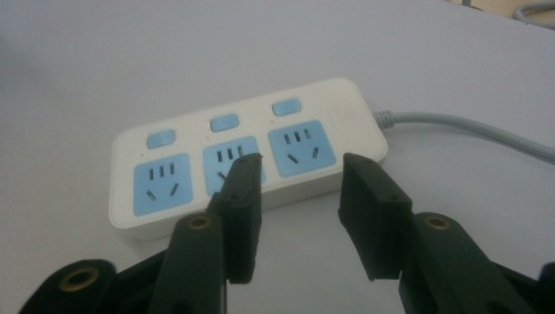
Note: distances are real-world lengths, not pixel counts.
Input: For the log: distance between the spot at (473, 155) and the spot at (265, 209)?
Output: 15 cm.
Input: Can you tell how far the power strip @ (263, 130) is from the camera? It may not be in the frame, in which case answer "None".
Output: 18 cm.
